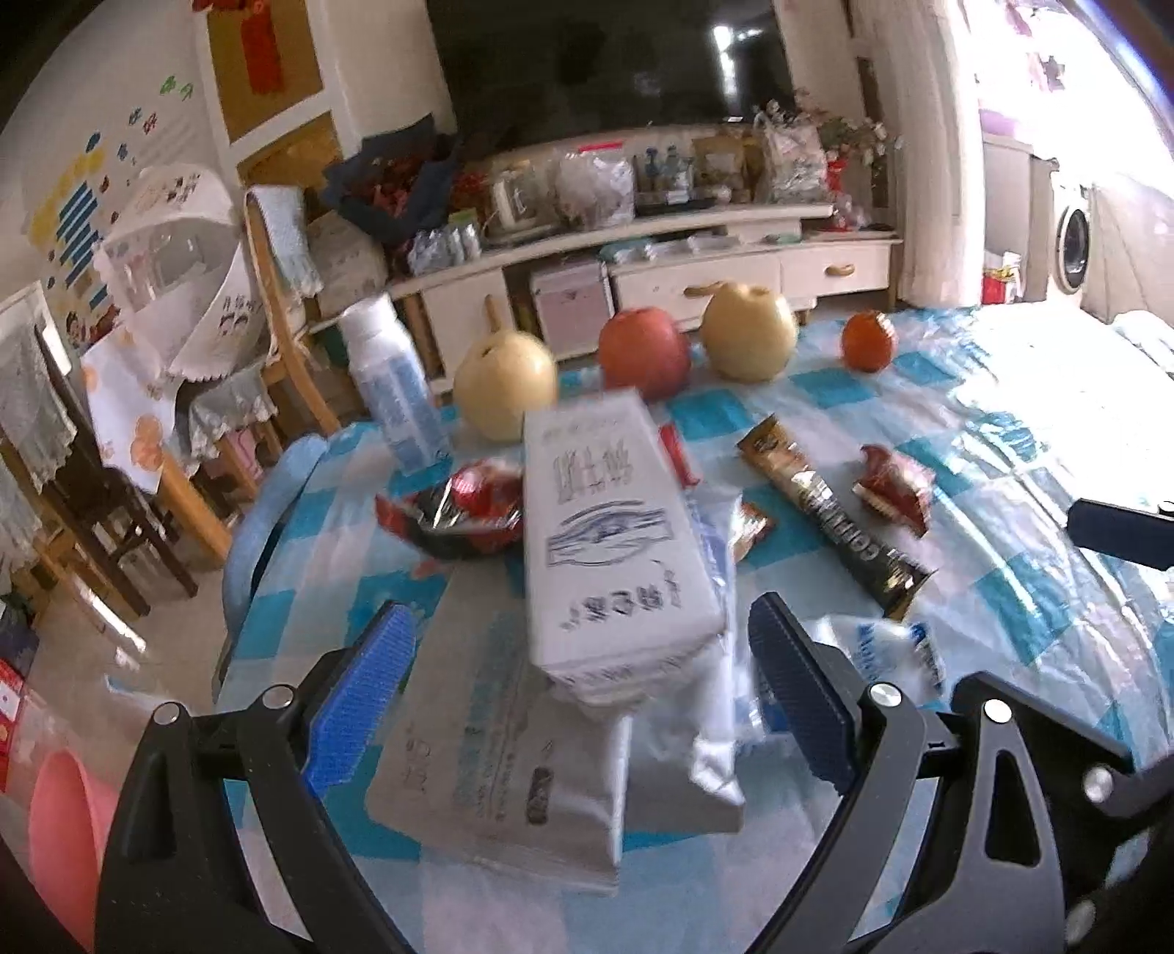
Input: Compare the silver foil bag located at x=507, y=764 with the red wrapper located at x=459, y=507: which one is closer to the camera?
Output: The silver foil bag.
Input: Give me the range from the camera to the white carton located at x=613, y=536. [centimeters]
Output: 13.7 cm.
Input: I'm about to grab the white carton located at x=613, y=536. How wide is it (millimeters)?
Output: 54 mm.
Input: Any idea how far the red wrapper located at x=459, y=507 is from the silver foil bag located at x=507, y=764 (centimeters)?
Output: 9.8 cm.
